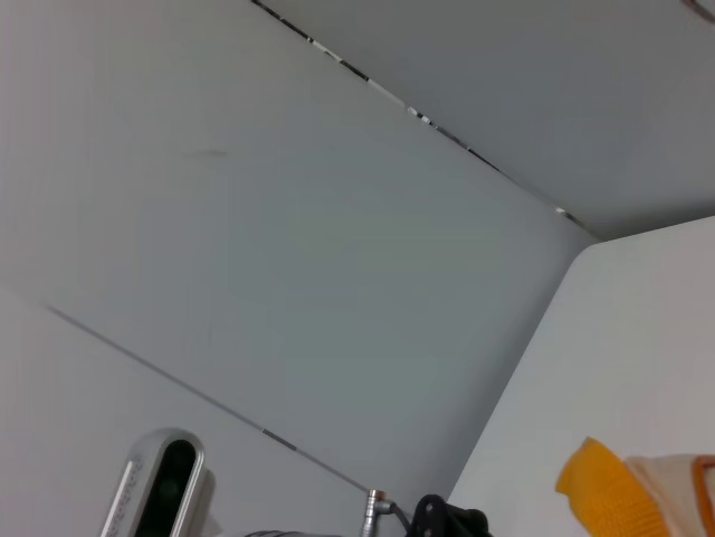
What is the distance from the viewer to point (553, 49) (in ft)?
1.77

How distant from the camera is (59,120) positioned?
2.454 ft

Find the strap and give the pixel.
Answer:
(609,492)

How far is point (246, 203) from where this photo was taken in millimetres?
781

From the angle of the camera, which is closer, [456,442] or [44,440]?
[44,440]

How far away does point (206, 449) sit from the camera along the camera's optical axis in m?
0.78

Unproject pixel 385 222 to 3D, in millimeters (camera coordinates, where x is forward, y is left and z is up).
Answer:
(809, -25, 58)

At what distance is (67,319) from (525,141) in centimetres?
53.1

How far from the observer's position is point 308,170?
794 millimetres

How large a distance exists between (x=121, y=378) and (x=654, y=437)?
0.55 meters

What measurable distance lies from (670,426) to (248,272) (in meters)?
0.47

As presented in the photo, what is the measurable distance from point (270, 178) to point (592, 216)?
14.84 inches

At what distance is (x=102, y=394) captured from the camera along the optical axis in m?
0.76

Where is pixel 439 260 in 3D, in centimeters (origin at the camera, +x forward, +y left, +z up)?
(81.9, -9.0, 1.2)

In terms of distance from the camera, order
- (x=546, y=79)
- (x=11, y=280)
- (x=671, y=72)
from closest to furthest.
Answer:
(x=671, y=72), (x=546, y=79), (x=11, y=280)

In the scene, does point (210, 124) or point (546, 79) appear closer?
point (546, 79)

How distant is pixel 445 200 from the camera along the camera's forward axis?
2.692ft

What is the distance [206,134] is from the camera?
0.77m
